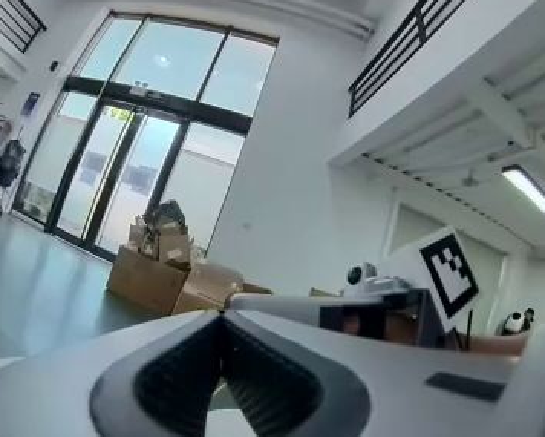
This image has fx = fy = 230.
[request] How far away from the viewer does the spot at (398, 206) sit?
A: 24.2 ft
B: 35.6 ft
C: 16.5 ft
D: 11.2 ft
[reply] D
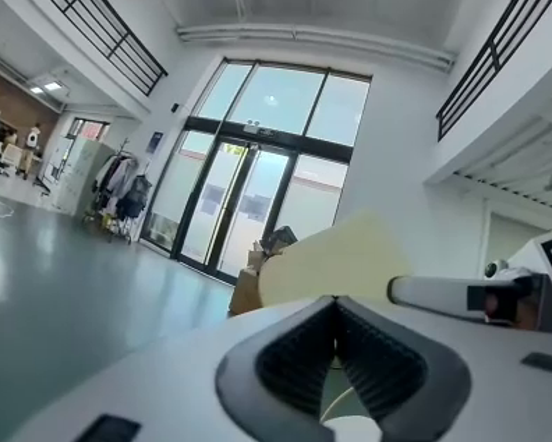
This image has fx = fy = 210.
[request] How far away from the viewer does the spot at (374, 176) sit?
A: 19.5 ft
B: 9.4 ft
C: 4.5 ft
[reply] B
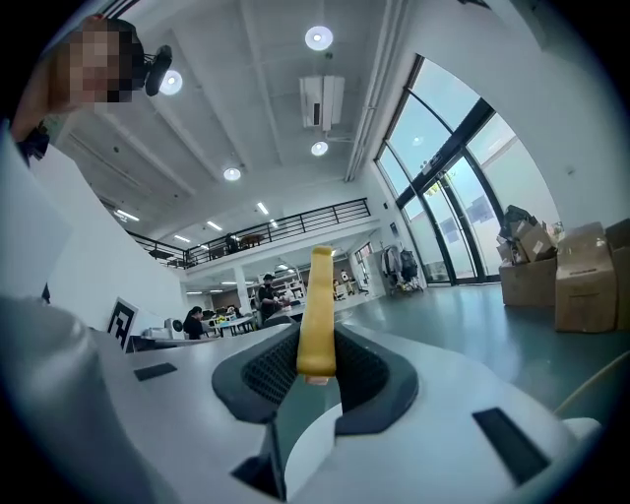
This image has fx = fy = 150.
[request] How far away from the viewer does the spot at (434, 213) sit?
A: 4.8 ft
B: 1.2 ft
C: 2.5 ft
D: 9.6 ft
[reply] D
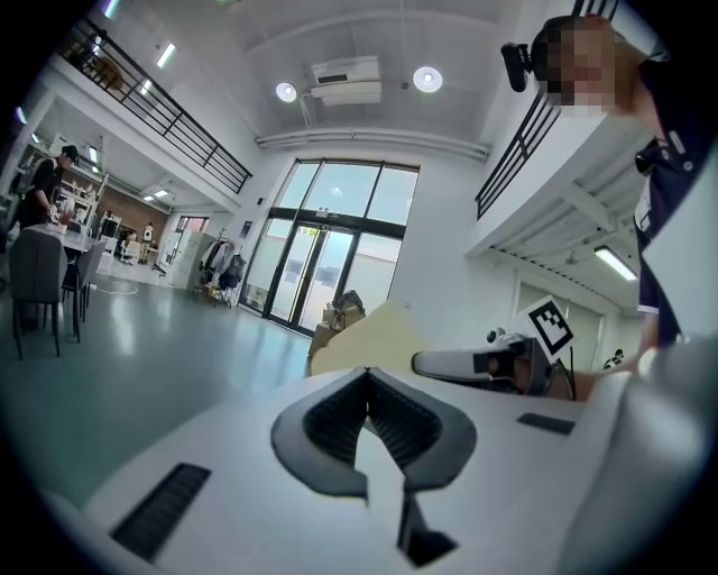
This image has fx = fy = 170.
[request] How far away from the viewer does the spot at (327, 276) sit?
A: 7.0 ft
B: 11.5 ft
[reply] B
